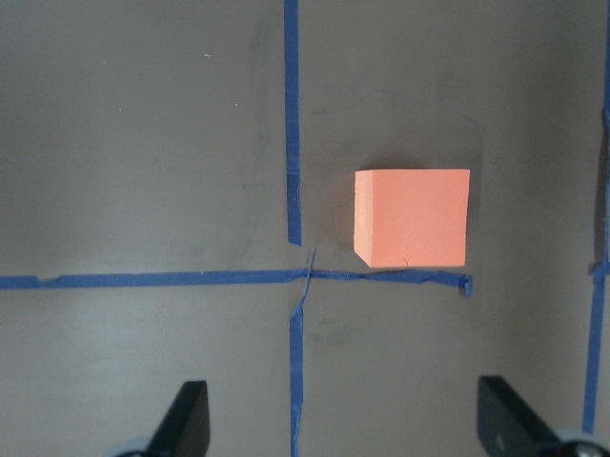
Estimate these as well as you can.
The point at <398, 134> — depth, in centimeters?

I'd say 32.5cm.

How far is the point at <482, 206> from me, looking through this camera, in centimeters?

It's about 33.5cm away.

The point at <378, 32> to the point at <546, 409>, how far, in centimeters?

Just about 32.4cm.

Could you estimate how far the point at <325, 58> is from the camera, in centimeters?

It's 31.7cm away.

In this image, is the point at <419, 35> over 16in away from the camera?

no

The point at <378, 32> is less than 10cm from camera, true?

no

